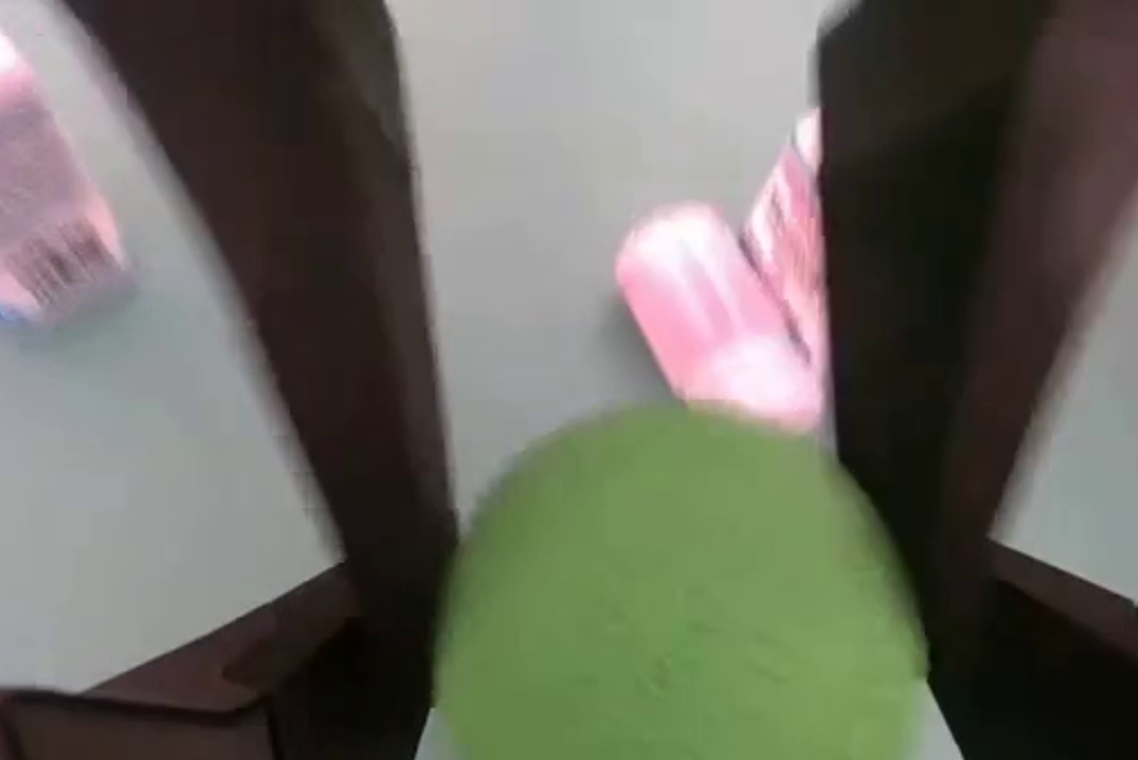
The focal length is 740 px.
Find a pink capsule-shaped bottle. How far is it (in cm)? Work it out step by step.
Pixel: (706, 309)
Edge pixels: (658, 362), (773, 299)
Apparent span = sqrt((773 - 658)^2 + (362 - 299)^2) = 131 px
Actual span ≈ 3.3 cm
Depth = focal length * actual span / apparent span = 740 * 3.3 / 131 = 18.6 cm
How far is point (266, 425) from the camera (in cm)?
17.6
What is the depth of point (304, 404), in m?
0.066
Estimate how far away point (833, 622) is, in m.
0.069
